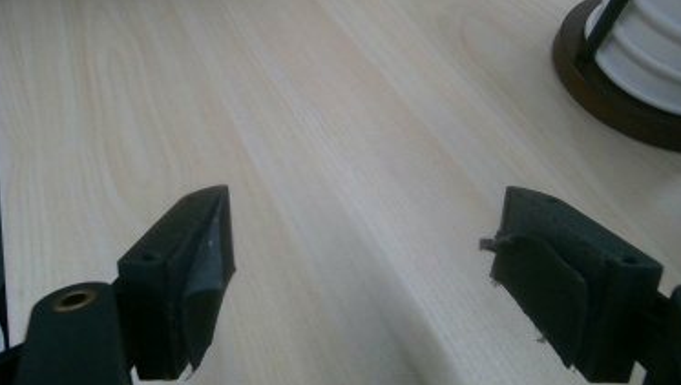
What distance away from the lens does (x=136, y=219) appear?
6.51 inches

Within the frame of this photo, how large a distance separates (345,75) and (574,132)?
0.113 meters

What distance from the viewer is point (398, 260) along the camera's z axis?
6.14 inches

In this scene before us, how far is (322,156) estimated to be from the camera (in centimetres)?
18.2

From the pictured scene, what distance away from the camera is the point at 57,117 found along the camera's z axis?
195 mm

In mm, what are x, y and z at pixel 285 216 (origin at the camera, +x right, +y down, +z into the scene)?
(-23, 10, 166)

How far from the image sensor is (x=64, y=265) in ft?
0.509

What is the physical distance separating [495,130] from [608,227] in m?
0.061

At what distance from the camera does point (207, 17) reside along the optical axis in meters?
0.235

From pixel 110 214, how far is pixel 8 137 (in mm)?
78

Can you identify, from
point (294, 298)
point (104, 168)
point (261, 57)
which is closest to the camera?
point (294, 298)

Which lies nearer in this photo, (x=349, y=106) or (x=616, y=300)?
(x=616, y=300)

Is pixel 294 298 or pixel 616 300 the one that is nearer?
pixel 616 300

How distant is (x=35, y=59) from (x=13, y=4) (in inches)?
2.49

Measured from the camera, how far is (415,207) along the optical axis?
0.551 ft

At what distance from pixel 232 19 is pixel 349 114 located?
0.103 meters

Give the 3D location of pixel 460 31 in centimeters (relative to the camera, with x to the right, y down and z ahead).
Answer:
(6.9, -9.2, 22.5)

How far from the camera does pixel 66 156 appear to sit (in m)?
0.183

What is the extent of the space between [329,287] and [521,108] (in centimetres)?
12.8

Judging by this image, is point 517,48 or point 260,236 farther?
point 517,48

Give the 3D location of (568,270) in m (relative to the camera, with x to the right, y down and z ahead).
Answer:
(0.042, 0.015, 0.075)

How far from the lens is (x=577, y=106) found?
0.195m

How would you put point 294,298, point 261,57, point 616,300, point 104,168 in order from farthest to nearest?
point 261,57
point 104,168
point 294,298
point 616,300
